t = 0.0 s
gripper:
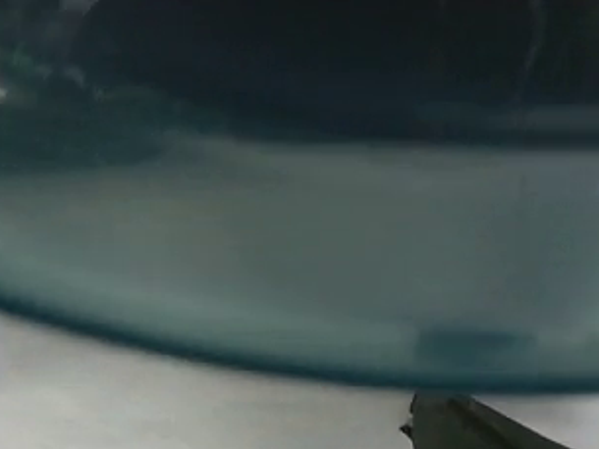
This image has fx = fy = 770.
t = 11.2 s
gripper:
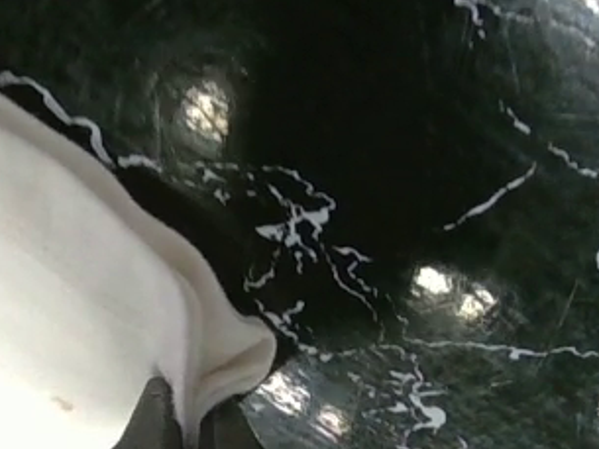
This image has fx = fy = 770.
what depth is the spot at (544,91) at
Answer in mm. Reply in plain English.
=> Its depth is about 110 millimetres.
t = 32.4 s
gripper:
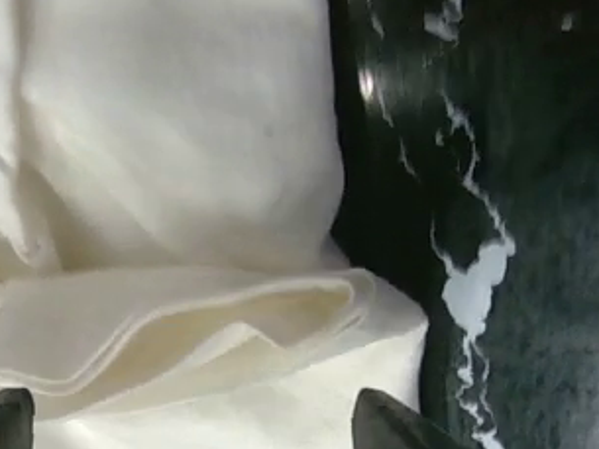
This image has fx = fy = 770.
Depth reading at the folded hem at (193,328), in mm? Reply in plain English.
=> About 168 millimetres from the camera.
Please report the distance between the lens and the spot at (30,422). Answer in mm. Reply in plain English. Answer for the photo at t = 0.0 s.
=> The camera is 154 millimetres from the spot at (30,422).
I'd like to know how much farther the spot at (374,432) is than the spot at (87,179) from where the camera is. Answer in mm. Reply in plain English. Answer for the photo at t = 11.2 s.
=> Close to 22 millimetres.
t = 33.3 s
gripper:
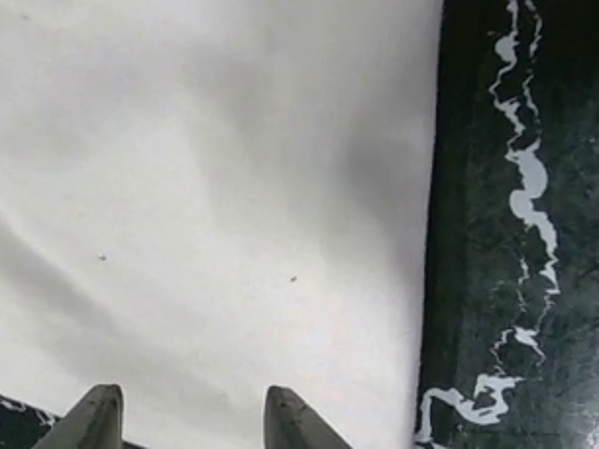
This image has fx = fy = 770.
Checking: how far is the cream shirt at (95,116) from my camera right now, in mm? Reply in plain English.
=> It's 196 millimetres away.
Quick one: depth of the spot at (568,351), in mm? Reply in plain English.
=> Estimated at 184 millimetres.
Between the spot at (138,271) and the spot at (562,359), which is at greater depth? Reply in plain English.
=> That's the spot at (138,271).
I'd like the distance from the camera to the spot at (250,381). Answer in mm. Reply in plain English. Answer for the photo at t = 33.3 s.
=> Approximately 236 millimetres.
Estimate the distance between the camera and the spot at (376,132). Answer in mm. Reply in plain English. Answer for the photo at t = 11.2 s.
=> Depth: 116 millimetres.
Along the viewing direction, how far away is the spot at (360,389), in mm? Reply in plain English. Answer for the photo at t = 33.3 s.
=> I'd say 216 millimetres.
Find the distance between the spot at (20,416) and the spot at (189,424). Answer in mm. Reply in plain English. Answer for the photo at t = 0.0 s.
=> That's roughly 36 millimetres.
